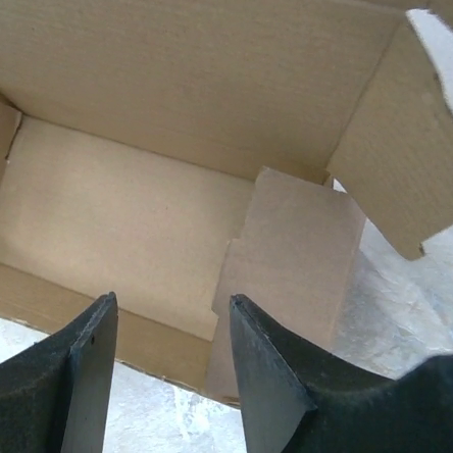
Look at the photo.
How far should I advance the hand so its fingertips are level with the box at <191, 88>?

6.6 cm

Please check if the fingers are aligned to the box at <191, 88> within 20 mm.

No

